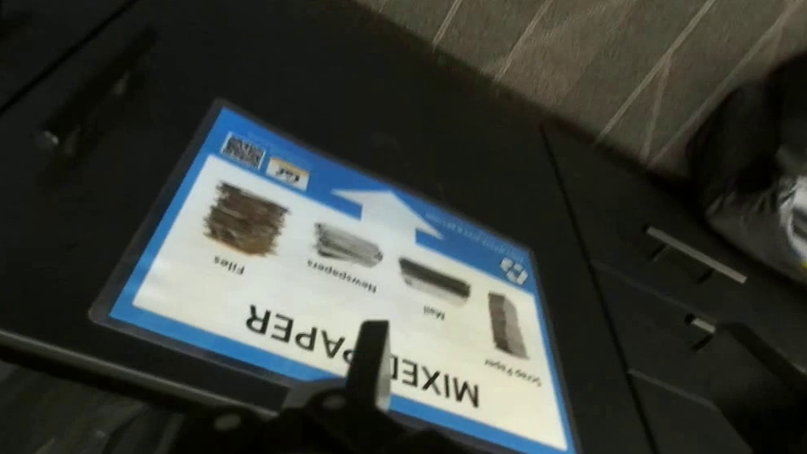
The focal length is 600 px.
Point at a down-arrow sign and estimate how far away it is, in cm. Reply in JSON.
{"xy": [351, 288], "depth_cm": 37.2}
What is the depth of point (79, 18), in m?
0.416
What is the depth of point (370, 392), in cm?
12.3
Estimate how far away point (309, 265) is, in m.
0.366
